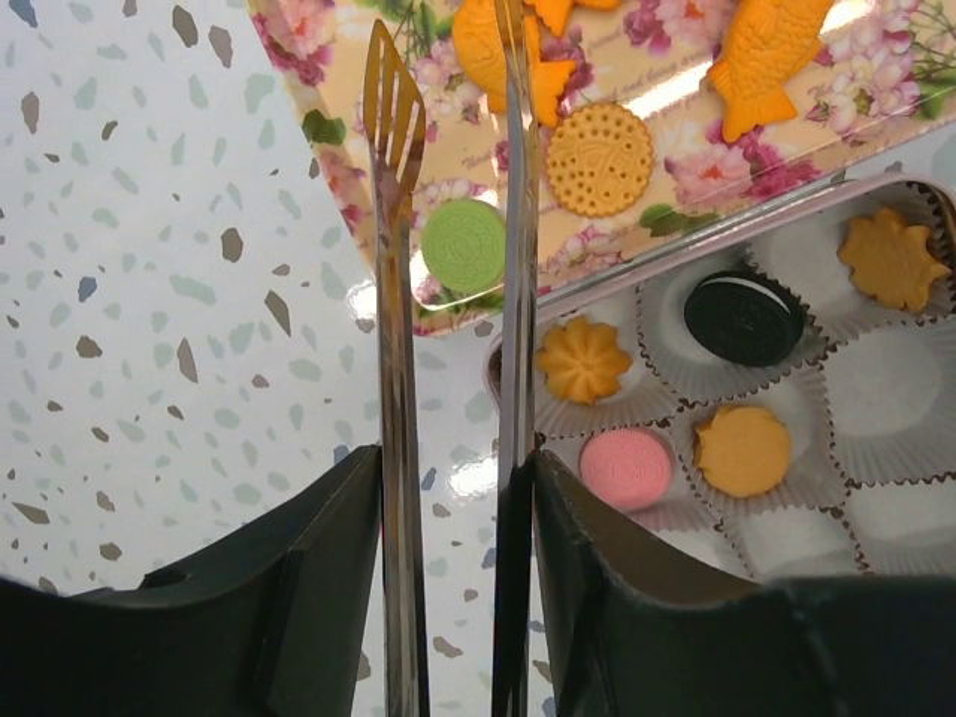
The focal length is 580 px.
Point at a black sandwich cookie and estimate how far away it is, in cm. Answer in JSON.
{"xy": [741, 314], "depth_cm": 23.6}
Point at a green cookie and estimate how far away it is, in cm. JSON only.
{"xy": [463, 235], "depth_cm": 28.0}
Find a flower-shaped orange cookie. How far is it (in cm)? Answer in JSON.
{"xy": [888, 257], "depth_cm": 22.4}
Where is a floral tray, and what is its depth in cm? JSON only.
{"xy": [874, 90], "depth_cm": 23.4}
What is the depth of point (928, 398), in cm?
25.3
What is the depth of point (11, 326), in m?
0.376
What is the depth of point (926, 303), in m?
0.222
